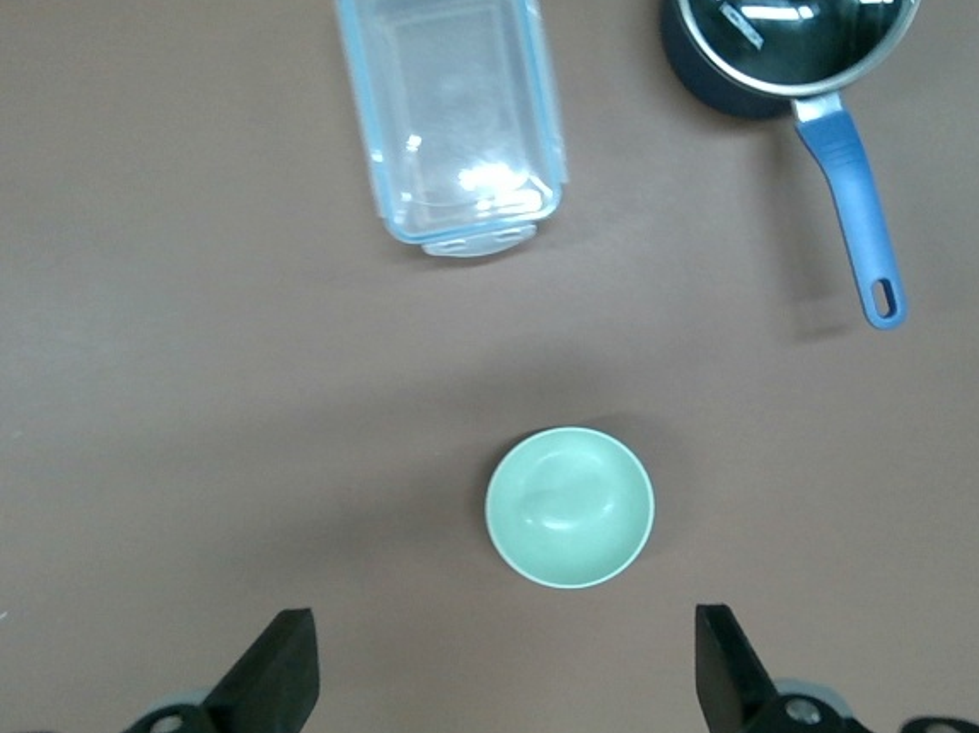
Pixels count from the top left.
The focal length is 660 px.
the bowl at pixel x=570, y=503 width (real) (cm) = 14.4
far object the bowl at pixel x=570, y=503 vs the blue handle at pixel x=831, y=137 = bowl
